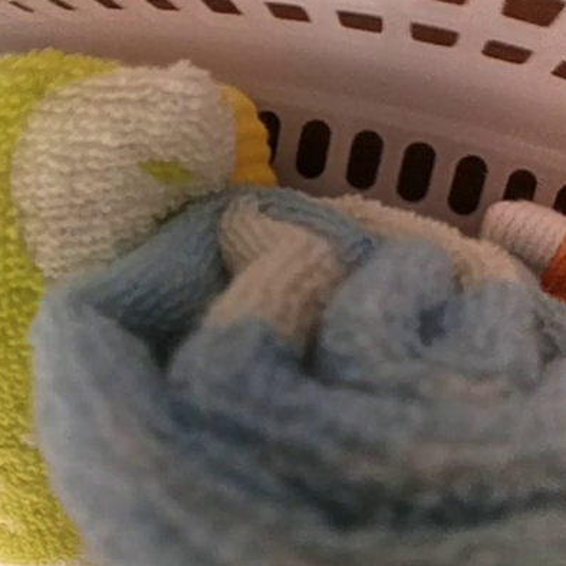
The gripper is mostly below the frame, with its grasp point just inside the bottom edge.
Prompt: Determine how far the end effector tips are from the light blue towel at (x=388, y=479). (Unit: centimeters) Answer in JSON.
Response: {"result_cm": 6.5}

